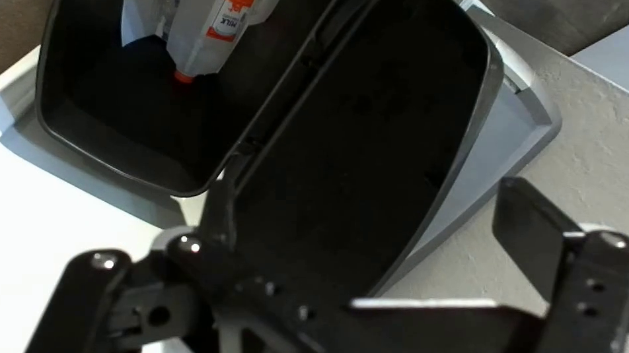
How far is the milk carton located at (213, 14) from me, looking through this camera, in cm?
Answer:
81.0cm.
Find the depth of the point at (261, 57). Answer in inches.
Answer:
27.7in.
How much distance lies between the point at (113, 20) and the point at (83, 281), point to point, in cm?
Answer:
79.1cm.
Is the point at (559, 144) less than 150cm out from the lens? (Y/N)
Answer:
Y.
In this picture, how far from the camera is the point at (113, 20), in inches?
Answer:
30.6in.
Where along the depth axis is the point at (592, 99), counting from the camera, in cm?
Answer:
68.8cm.
